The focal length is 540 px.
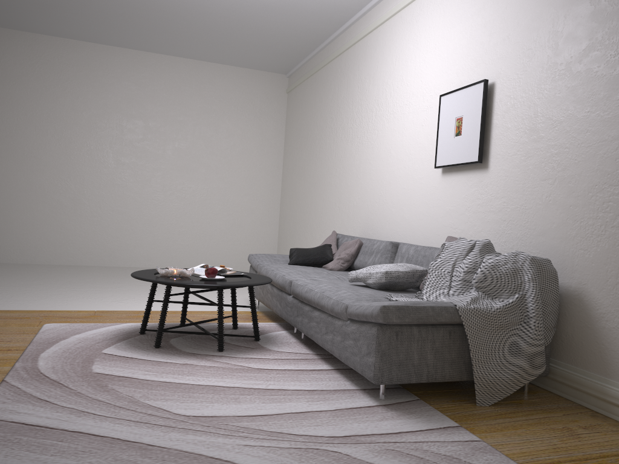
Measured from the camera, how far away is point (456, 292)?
9.78 feet

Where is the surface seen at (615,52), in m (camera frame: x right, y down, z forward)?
(1.46, -0.92, 2.75)

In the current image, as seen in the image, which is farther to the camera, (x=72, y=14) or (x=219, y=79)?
(x=219, y=79)

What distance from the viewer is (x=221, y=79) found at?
27.4 ft

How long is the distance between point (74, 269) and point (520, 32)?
6.33m

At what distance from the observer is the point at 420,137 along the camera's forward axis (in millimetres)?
4585

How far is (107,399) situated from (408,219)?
2983 mm

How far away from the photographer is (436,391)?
287 centimetres

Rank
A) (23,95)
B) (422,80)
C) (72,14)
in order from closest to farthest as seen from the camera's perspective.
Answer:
(422,80)
(72,14)
(23,95)

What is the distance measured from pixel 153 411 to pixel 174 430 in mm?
230

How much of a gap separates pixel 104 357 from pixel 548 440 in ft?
7.70

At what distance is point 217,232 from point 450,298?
6.08 m

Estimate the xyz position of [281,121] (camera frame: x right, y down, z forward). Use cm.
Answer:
(-80, -181, 872)

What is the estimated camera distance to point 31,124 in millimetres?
7468

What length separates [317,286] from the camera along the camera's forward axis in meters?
3.57

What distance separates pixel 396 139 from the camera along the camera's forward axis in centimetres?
499

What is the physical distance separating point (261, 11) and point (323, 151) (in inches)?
71.9

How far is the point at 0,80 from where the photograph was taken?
7.32 m

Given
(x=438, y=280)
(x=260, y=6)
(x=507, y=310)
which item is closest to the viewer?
(x=507, y=310)

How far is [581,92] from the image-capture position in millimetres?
2946

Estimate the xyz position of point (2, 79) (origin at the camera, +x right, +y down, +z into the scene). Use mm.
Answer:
(-4490, -2096, 7325)

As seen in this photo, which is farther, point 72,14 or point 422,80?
point 72,14

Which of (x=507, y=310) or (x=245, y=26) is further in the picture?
(x=245, y=26)
